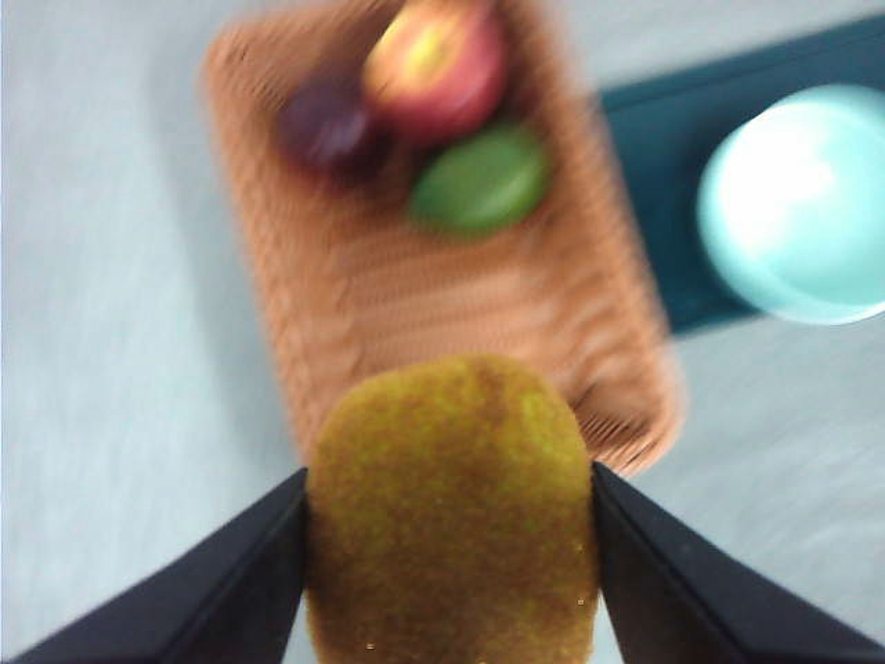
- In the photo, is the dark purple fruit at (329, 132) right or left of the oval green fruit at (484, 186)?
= left
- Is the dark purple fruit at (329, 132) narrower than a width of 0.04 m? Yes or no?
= No.
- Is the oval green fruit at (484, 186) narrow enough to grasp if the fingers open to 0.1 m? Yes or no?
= Yes.
